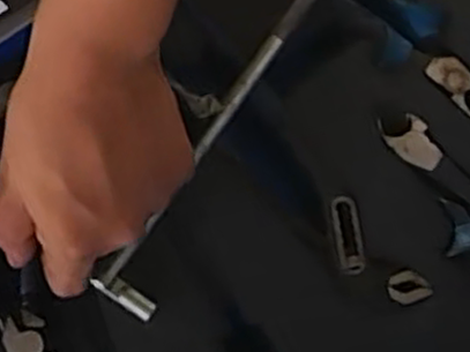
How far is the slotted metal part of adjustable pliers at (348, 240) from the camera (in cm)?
47.1
